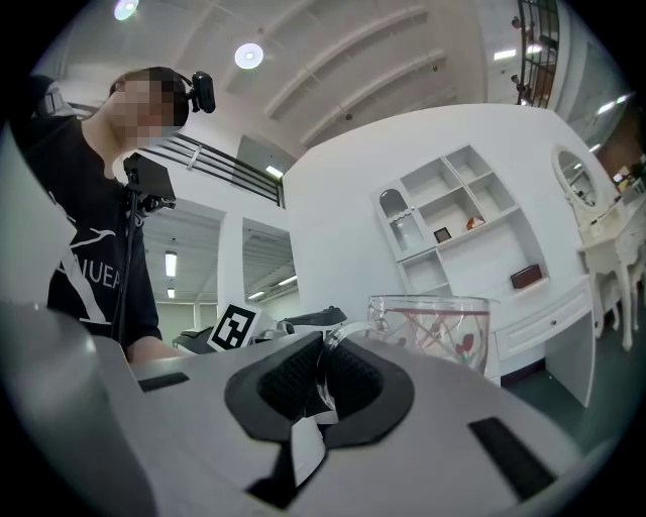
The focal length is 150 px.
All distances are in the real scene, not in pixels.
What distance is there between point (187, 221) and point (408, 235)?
266.2cm

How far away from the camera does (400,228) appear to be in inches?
44.25

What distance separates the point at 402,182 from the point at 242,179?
2.372 meters

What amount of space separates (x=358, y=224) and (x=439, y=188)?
34.31 inches

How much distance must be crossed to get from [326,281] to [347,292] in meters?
0.316

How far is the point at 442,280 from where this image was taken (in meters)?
1.030

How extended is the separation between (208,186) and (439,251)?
2.554 metres

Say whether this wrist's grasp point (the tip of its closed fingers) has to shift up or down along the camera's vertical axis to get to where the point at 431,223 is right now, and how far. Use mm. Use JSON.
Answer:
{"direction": "up", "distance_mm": 350}

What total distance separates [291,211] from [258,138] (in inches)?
75.86

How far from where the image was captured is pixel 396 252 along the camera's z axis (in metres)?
1.073

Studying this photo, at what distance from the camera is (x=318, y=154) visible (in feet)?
7.503

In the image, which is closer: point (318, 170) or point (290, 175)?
point (318, 170)

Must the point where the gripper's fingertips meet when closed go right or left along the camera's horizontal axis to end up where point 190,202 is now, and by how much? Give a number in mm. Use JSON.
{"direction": "left", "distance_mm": 1492}

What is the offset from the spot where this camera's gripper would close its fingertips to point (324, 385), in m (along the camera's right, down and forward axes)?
(0.007, 0.043, -0.011)

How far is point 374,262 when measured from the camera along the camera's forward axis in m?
1.456

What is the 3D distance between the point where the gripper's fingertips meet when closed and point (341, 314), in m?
1.271

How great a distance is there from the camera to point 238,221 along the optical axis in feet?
5.682

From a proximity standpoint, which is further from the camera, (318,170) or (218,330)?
(318,170)

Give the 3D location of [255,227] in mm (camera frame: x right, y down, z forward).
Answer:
(-996, -435, 2076)

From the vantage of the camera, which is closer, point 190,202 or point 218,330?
point 218,330

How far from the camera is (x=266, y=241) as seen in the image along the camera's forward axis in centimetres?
273.1

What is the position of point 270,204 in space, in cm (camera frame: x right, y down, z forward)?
(-87.6, -85.4, 229.1)

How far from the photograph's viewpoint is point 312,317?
45.10 inches

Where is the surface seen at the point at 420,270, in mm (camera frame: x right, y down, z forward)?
(804, 104, 1155)

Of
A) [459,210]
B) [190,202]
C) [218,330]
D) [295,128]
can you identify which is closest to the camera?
[218,330]

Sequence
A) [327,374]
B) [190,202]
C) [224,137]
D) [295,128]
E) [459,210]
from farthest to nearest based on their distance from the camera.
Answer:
[295,128] → [224,137] → [190,202] → [459,210] → [327,374]

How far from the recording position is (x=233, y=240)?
1584 mm
